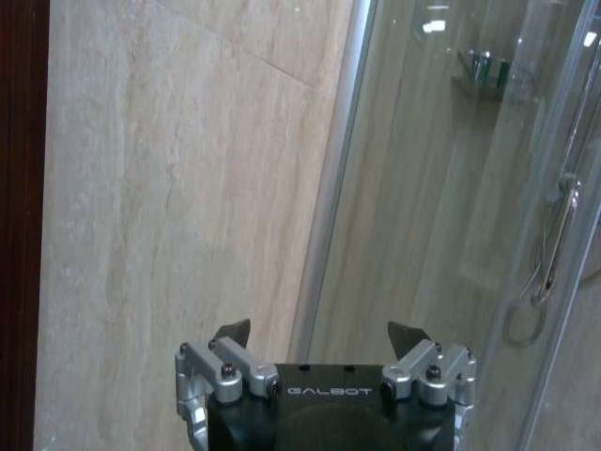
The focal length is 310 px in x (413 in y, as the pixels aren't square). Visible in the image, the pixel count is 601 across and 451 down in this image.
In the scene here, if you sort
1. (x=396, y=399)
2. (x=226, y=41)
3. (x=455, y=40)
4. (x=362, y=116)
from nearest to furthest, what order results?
(x=396, y=399) → (x=226, y=41) → (x=455, y=40) → (x=362, y=116)

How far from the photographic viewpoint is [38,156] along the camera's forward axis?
329 millimetres

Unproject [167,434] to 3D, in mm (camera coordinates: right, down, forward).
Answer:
(-252, 282, 556)

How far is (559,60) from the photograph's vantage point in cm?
46.0

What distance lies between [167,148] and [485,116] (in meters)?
0.52

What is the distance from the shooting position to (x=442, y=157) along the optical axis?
56.6 centimetres

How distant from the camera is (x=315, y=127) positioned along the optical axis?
64.2 cm

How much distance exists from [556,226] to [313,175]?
0.43 m

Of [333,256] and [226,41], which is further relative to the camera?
[333,256]

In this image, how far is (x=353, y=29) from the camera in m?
0.64

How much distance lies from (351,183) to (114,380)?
20.05 inches

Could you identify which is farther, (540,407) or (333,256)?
(333,256)

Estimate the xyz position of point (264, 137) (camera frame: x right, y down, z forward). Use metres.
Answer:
(-0.074, -0.125, 0.555)

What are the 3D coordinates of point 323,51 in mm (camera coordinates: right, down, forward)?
(37, -267, 609)

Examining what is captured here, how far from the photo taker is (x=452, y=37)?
0.56 m

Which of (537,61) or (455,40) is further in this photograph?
(455,40)

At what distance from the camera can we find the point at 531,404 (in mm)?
490

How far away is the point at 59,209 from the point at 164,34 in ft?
0.70

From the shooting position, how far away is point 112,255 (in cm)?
42.0

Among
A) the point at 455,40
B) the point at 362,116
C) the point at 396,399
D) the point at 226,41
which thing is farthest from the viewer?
the point at 362,116

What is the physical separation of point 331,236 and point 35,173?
510mm

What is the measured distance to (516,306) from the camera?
0.49 metres

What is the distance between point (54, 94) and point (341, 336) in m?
0.58
